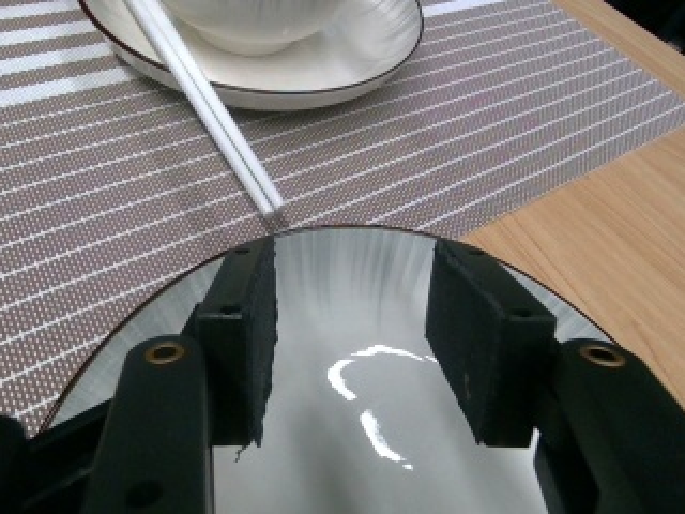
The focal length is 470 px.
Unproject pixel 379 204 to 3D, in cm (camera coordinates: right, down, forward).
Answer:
(1.7, -2.4, 21.4)

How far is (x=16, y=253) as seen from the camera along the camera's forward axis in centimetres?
16.1

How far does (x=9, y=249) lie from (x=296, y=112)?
0.471 feet

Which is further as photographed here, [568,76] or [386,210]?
[568,76]

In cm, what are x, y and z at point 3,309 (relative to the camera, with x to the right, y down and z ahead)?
(-11.6, 1.8, 15.0)

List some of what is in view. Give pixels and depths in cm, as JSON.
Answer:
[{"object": "white plate", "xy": [358, 427], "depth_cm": 14.6}]

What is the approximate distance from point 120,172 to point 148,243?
1.55 inches

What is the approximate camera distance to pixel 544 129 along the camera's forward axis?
27.6 centimetres

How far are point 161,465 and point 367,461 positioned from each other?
105 millimetres

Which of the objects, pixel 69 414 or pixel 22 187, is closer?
pixel 69 414

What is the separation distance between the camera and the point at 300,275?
0.489 ft

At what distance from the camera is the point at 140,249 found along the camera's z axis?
174mm

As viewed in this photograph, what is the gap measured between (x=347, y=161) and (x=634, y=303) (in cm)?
14.4

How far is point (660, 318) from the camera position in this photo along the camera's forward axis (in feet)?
0.707

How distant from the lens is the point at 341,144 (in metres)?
0.231

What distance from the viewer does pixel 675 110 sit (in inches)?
12.62

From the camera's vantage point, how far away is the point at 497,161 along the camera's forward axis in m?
0.251

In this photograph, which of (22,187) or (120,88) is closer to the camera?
(22,187)
